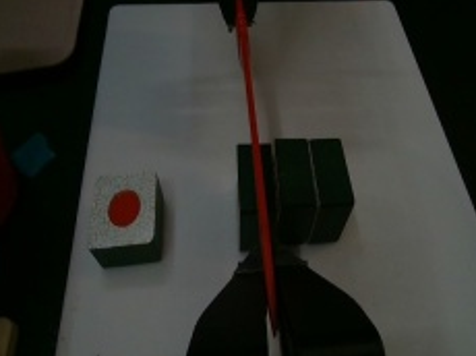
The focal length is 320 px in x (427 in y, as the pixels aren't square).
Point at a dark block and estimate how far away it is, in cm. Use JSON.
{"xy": [332, 172], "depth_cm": 18.1}
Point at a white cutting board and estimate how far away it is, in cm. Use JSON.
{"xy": [414, 251], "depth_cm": 20.7}
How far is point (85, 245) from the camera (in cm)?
19.8
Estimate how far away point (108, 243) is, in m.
0.177
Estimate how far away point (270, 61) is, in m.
0.273
